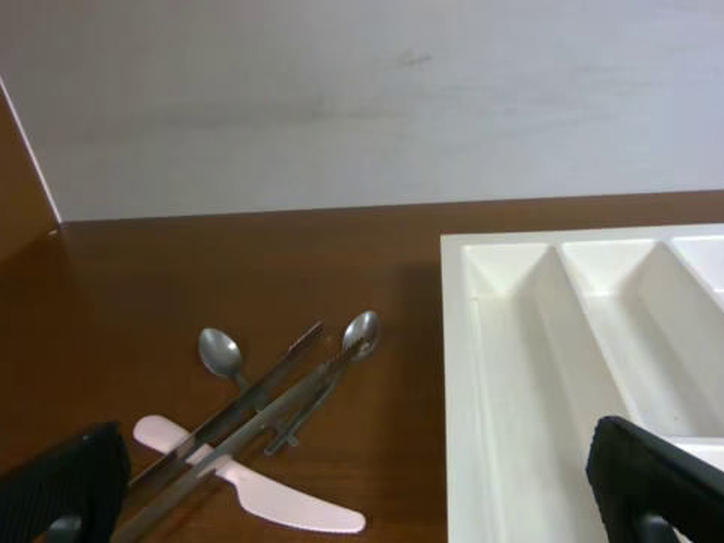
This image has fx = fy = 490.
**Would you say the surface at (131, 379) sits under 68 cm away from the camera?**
Yes

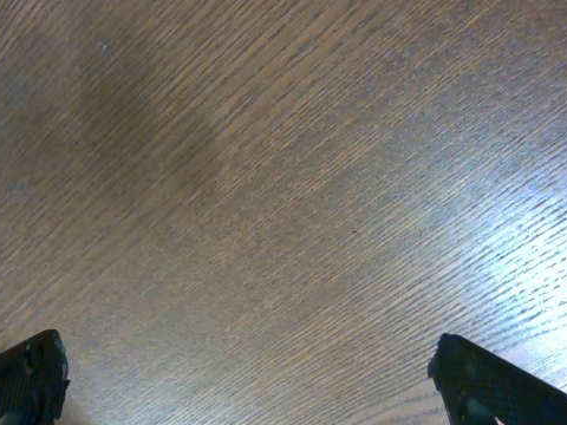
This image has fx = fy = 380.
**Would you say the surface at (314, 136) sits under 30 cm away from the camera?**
Yes

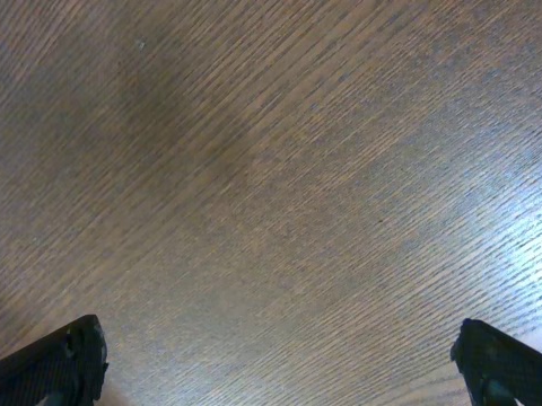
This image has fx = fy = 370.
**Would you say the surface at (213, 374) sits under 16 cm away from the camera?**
No

